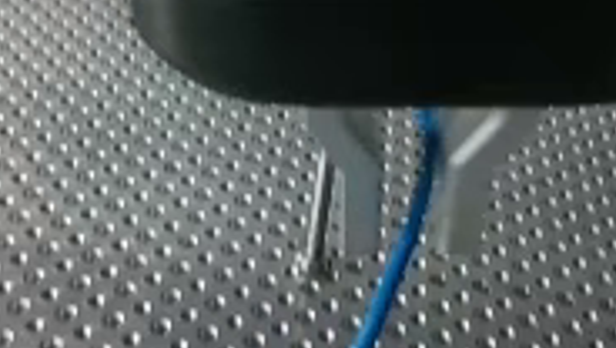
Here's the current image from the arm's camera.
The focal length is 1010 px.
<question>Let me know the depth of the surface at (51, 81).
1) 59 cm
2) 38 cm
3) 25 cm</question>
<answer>1</answer>
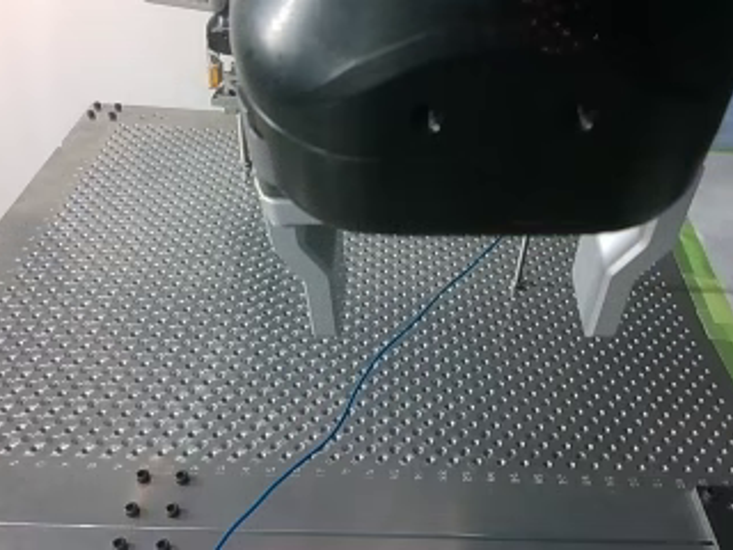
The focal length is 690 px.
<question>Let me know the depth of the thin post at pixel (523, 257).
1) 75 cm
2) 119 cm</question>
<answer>1</answer>
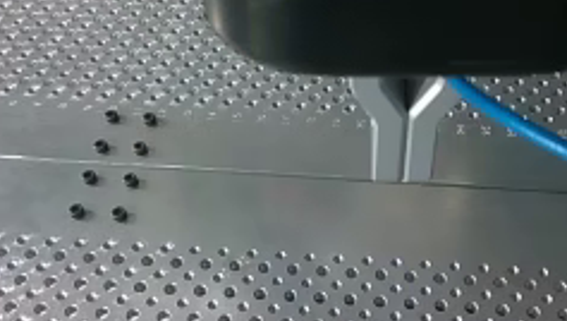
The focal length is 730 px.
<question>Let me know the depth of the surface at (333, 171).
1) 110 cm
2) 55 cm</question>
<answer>2</answer>
